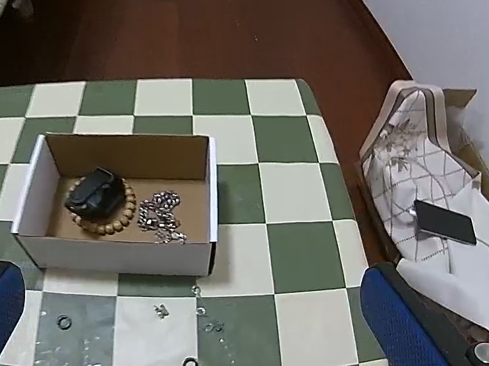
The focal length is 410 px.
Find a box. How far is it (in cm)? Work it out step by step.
Location: (181, 163)
Endpoints: (114, 272), (116, 135)
Size in pixels = √((116 - 114)² + (272 - 135)²) = 137 px
Real size ≈ 14.0 cm
Distance from the camera = focal length · real size / size in pixels = 410 · 14.0 / 137 = 41.9 cm
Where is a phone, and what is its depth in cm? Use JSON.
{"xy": [433, 220], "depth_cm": 69.2}
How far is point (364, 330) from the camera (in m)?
0.35
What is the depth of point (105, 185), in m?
0.42
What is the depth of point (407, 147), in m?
0.81
